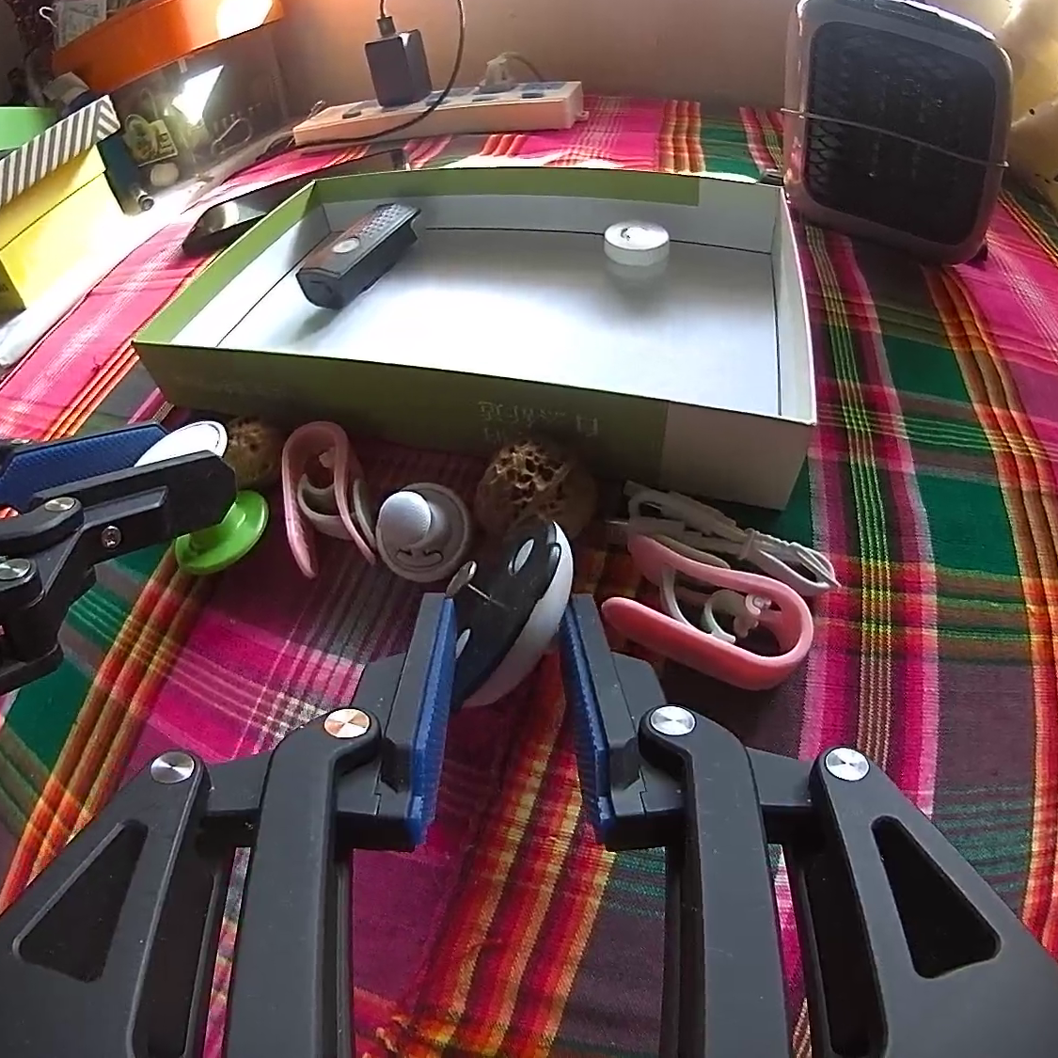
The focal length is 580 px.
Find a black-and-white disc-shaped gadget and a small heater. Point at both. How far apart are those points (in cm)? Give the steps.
Black-and-white disc-shaped gadget: pixel (513, 601), depth ≈ 10.8 cm
Small heater: pixel (899, 92), depth ≈ 17.3 cm
Difference across the image ≈ 26.2 cm
Depth difference = 17.3 − 10.8 = 6.5 cm
Total distance = √(difference across the image² + depth difference²) = √(26.2² + 6.5²) = 27.0 cm
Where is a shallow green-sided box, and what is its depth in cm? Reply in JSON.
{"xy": [502, 329], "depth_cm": 21.7}
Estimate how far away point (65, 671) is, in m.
0.144
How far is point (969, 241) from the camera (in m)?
0.197
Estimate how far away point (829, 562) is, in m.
0.131
